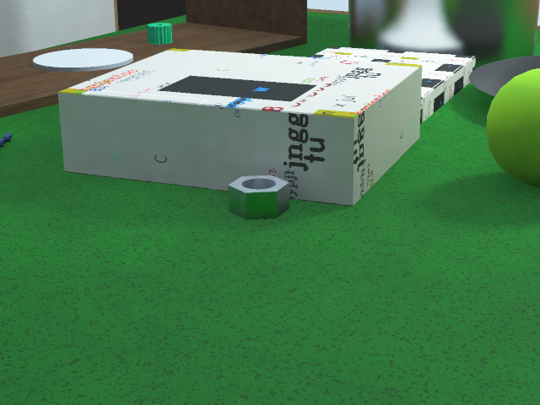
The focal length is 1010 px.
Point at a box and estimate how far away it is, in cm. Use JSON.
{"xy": [245, 121], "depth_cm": 62.8}
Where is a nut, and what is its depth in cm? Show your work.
Position in the image: (258, 197)
Edge pixels: (229, 197), (288, 197)
Size in pixels = 288 - 229 = 59 px
Real size ≈ 3.6 cm
Depth = focal length × real size / size in pixels = 1010 × 3.6 / 59 = 61.6 cm
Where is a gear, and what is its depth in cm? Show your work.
Position in the image: (159, 33)
Edge pixels: (148, 33), (171, 33)
Size in pixels = 171 - 148 = 23 px
Real size ≈ 2.6 cm
Depth = focal length × real size / size in pixels = 1010 × 2.6 / 23 = 114.2 cm
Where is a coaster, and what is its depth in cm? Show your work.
Position in the image: (83, 60)
Edge pixels: (33, 63), (132, 57)
Size in pixels = √((132 - 33)² + (63 - 57)²) = 99 px
Real size ≈ 9.7 cm
Depth = focal length × real size / size in pixels = 1010 × 9.7 / 99 = 99.0 cm
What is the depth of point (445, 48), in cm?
97.2
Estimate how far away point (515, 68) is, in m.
0.923
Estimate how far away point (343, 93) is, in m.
0.659
